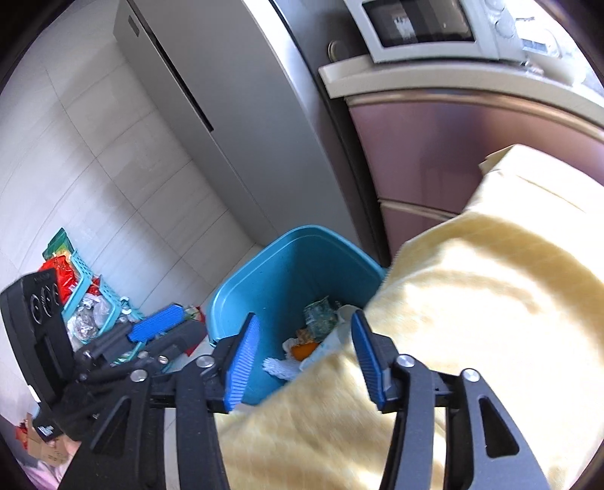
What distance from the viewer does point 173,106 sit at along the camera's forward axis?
0.737 metres

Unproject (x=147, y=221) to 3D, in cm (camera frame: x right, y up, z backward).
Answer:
(-85.8, 21.6, -104.6)

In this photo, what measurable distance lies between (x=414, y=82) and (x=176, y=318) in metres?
0.529

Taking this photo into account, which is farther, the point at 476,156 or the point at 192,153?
the point at 192,153

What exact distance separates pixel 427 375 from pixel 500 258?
0.360ft

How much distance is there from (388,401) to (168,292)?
1.468 m

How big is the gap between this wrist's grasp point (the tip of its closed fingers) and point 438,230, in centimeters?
12.0

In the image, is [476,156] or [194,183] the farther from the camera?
[194,183]

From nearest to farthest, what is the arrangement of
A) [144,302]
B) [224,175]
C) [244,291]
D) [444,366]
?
1. [444,366]
2. [244,291]
3. [224,175]
4. [144,302]

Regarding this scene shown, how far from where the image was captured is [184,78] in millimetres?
546

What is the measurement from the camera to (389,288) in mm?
155

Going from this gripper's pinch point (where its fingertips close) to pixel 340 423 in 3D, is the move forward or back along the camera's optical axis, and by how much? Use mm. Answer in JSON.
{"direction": "back", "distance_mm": 29}

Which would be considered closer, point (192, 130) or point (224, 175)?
point (192, 130)

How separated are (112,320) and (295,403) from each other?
1138 millimetres

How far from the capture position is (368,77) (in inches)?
14.18

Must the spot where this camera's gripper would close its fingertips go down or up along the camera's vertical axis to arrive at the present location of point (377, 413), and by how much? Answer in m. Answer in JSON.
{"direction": "down", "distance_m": 0.041}

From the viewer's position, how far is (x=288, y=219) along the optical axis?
0.942 m

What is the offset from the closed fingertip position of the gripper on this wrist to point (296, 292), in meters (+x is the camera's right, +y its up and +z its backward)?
(-0.012, -0.014, -0.240)

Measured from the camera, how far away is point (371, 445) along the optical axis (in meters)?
0.085

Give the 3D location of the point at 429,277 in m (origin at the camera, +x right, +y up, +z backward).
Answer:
(0.081, -0.011, -0.133)

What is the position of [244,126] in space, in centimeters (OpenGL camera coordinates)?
(-18.5, 41.6, -61.5)

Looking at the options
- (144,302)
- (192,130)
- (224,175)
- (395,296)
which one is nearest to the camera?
(395,296)

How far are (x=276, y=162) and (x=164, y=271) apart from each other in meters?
0.976

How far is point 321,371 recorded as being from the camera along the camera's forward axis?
0.126 metres

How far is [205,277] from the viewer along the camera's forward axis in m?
1.399

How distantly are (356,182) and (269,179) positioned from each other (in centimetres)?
31.9

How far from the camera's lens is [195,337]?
0.139 meters
